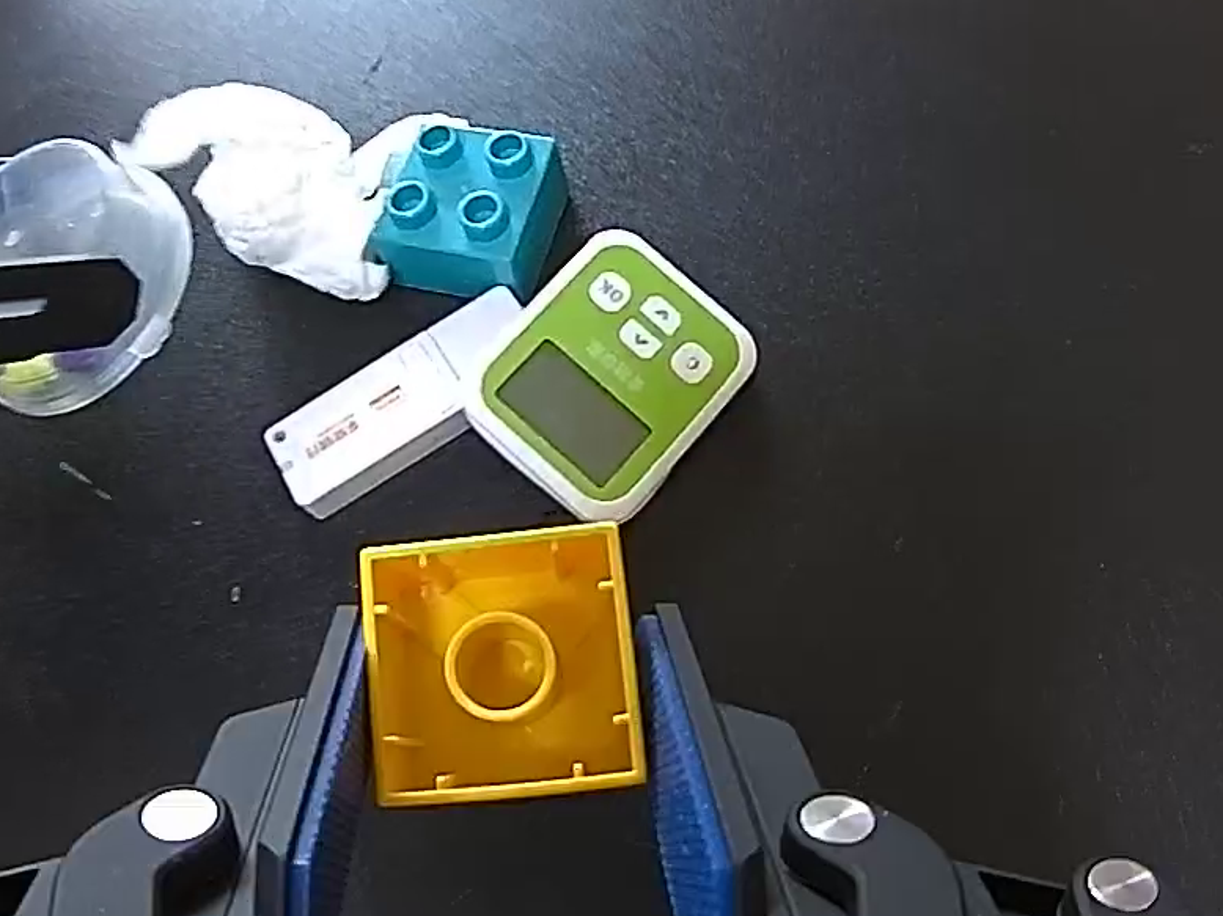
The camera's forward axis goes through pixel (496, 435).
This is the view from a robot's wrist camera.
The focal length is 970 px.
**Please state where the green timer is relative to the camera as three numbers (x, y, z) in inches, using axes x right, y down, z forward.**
(0.9, -0.2, 6.9)

